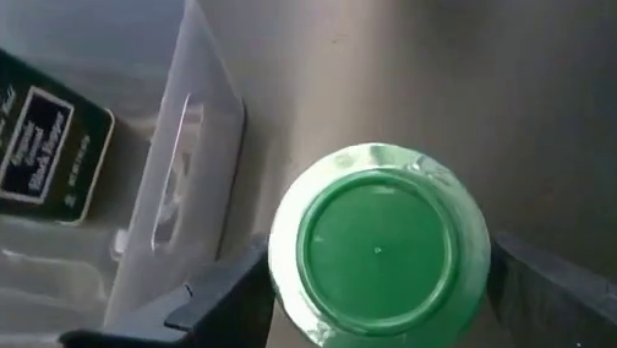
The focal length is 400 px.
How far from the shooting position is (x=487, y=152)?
7.35 inches

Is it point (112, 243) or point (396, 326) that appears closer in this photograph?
point (396, 326)

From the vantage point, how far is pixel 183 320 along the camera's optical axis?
0.062 m

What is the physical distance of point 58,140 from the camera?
0.573 ft

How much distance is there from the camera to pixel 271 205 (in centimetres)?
19.6

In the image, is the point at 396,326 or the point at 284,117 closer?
the point at 396,326

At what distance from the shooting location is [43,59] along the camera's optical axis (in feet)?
0.701

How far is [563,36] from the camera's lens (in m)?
0.194

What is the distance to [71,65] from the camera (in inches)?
8.37

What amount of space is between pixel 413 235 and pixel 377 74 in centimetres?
13.9

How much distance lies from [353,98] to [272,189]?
6.1 centimetres

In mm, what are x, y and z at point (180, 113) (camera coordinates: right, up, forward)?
(-40, 19, 129)

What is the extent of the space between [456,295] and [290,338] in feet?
0.392

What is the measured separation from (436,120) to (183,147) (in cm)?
12.1

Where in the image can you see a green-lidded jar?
(375, 248)

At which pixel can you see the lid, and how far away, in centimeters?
(280, 281), 8.5 centimeters

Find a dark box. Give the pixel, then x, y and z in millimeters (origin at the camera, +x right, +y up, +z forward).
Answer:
(21,143), at (-109, 11, 160)

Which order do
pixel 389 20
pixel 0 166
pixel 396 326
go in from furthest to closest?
pixel 389 20, pixel 0 166, pixel 396 326

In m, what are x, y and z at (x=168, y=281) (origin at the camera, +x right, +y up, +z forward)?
(-0.049, -0.038, 0.144)

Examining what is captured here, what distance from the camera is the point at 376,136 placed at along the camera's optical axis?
19.6cm
